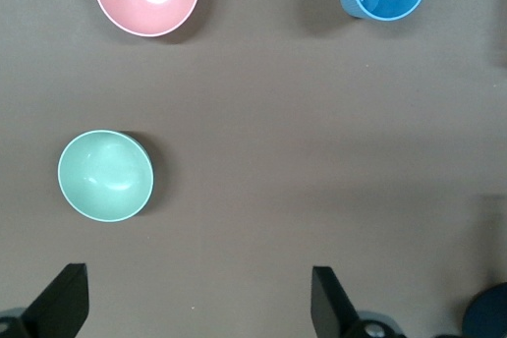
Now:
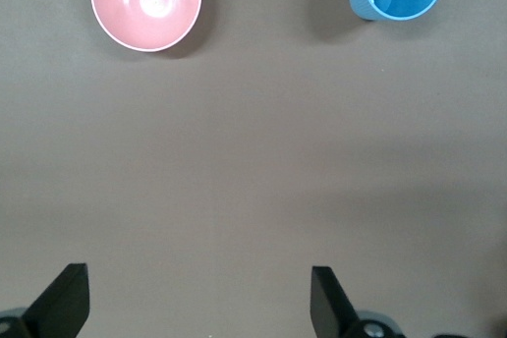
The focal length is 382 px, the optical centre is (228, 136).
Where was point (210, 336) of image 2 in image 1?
[193, 308]
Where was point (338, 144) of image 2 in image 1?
[322, 134]
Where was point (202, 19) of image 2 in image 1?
[200, 7]
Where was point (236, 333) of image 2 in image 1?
[217, 306]
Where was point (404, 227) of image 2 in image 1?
[378, 213]
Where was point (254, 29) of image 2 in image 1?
[249, 20]
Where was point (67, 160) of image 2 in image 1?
[63, 137]
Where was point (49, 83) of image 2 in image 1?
[48, 61]
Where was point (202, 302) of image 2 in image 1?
[187, 276]
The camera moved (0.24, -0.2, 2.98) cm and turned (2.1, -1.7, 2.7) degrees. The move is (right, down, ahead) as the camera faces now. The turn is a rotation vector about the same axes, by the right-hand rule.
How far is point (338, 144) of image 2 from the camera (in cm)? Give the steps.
Same point in image 1: (322, 134)
Lens distortion: small
Without the rotation = (322, 134) rotated by (-2.1, 1.7, -2.7) degrees = (334, 143)
Shift in x = 334 - 338 = -4 px, too small to triangulate
Depth: about 54.0 cm
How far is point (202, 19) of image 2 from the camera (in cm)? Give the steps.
Same point in image 1: (200, 7)
Lens distortion: small
Without the rotation = (200, 7) rotated by (-2.1, 1.7, -2.7) degrees = (206, 24)
Shift in y = 24 - 19 = 5 px, too small to triangulate
Depth: about 51.7 cm
